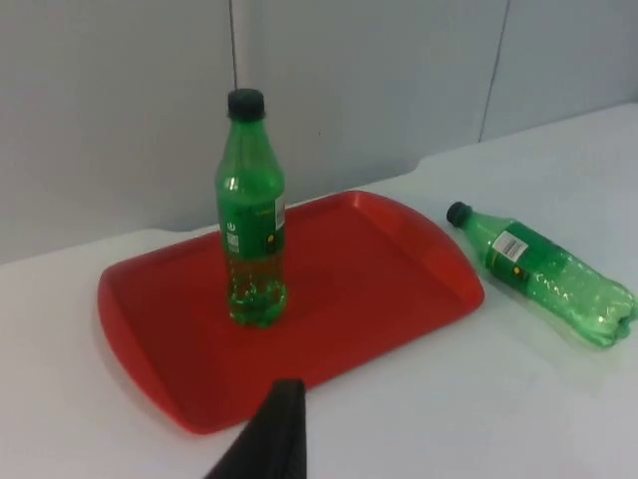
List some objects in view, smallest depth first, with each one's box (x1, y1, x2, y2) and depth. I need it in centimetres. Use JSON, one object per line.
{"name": "green plastic bottle", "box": [215, 89, 286, 326], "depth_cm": 51.2}
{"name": "green plastic bottle", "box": [447, 203, 638, 347], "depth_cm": 60.1}
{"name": "red tray", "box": [98, 192, 483, 433], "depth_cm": 69.0}

